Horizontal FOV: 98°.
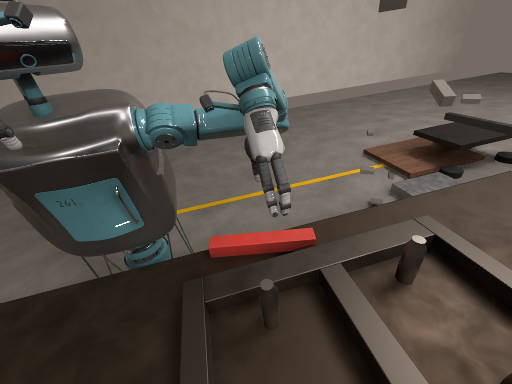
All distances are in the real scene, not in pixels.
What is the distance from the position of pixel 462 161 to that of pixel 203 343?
115.62 inches

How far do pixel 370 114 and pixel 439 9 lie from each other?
5.241 m

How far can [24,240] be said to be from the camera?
2.013m

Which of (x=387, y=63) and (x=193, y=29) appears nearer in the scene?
(x=193, y=29)

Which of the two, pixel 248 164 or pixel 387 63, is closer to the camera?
pixel 248 164

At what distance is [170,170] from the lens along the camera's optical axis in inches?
30.15

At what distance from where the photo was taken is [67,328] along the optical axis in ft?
1.219

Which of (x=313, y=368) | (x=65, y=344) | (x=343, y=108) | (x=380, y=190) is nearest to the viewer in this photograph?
(x=313, y=368)

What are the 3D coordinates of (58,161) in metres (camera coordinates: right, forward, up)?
(-0.449, 0.505, 0.069)

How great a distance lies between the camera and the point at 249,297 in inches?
14.52

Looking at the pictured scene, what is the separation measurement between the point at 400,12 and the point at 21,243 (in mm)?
9037

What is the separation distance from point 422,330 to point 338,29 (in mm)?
7425

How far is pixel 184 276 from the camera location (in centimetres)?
43.6

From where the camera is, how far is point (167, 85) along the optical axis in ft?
18.252

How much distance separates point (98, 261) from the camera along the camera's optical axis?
66.57 inches

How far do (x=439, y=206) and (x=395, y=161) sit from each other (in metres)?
2.153

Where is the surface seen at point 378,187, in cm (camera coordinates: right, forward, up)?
(117.0, 211.9, 4.3)

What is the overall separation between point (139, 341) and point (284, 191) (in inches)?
12.61

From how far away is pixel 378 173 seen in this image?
7.659ft

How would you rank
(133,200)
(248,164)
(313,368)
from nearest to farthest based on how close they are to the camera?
(313,368)
(133,200)
(248,164)

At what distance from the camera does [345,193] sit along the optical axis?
2.094 metres

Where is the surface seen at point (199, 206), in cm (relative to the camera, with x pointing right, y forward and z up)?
(-55.0, 215.9, -14.1)
